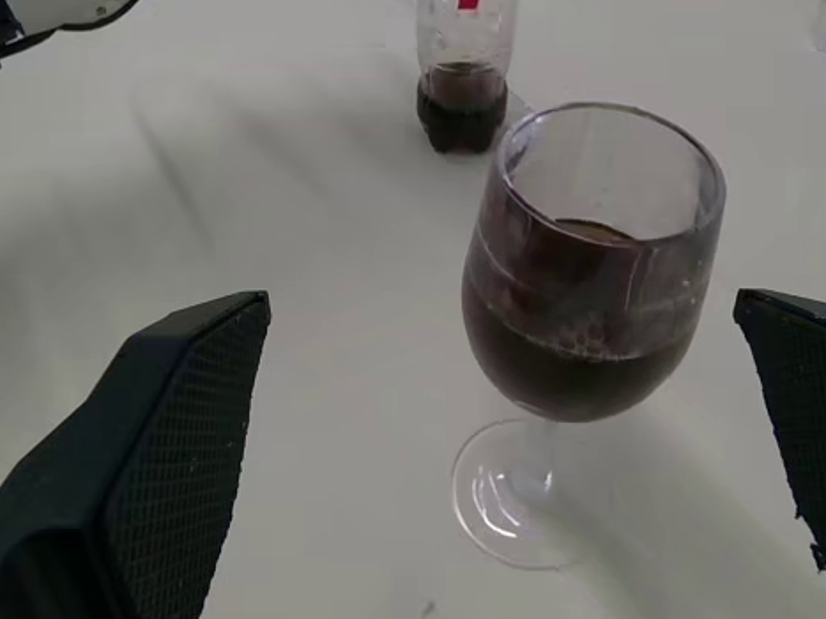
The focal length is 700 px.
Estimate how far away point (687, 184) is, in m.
0.195
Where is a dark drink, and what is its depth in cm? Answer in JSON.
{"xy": [464, 96], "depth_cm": 43.2}
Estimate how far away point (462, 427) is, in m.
0.323
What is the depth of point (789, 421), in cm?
8.9
